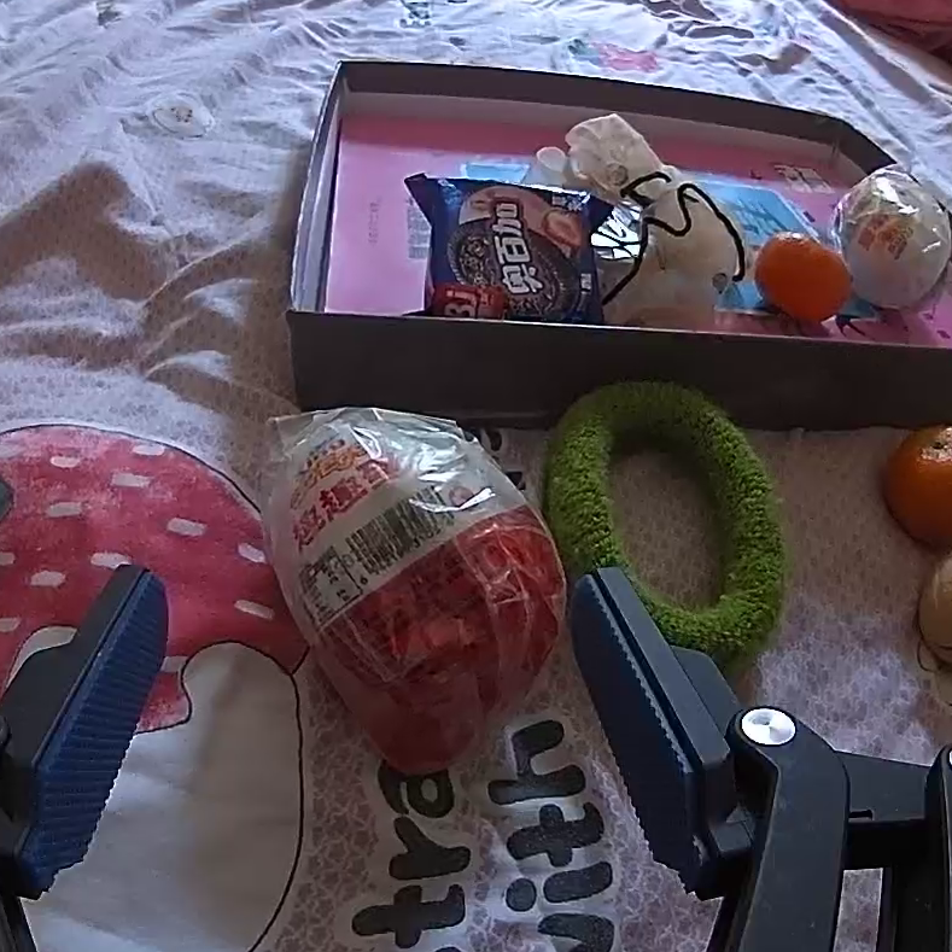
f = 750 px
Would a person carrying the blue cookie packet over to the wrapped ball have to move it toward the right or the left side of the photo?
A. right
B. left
A
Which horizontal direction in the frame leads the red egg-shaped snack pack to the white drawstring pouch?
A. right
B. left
A
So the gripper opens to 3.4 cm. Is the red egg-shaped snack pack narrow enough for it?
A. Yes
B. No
B
